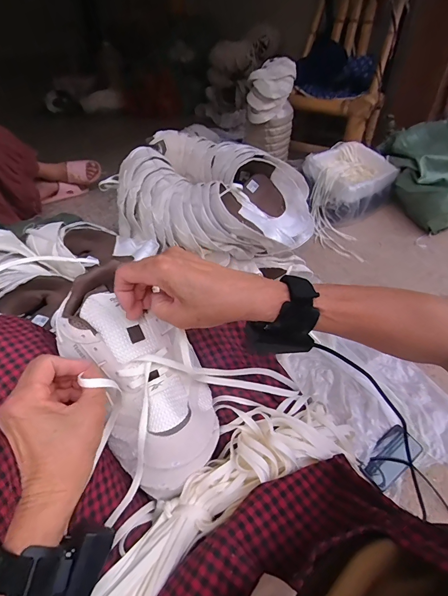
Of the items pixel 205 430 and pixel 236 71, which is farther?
pixel 236 71

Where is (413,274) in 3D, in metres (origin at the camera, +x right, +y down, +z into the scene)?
(0.679, -0.086, 1.210)

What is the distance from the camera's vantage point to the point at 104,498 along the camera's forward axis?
0.342 m

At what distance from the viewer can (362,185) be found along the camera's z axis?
126.2 cm

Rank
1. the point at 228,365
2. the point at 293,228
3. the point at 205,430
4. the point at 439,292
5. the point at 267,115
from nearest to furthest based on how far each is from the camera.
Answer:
1. the point at 205,430
2. the point at 228,365
3. the point at 293,228
4. the point at 439,292
5. the point at 267,115

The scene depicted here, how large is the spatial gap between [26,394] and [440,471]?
871mm

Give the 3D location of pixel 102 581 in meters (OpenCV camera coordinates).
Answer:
(-0.108, 0.253, 0.301)

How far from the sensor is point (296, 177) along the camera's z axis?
88.5cm

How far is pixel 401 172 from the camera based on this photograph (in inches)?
51.60

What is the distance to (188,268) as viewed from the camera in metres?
0.306

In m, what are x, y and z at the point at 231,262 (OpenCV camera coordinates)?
(0.018, -0.088, 0.845)

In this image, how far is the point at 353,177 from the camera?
1.374 m

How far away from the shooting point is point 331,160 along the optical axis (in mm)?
1367

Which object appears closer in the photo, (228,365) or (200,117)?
(228,365)

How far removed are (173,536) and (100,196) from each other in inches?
54.51

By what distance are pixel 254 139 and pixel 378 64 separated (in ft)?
1.951

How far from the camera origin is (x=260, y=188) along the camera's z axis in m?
0.919

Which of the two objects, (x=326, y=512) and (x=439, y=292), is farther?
(x=439, y=292)

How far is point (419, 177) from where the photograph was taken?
4.215 feet

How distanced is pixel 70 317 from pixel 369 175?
1.386 m

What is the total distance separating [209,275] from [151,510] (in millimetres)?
273

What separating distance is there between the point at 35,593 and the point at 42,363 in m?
0.161

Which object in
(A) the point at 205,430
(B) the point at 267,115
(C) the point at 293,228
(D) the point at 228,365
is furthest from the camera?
(B) the point at 267,115
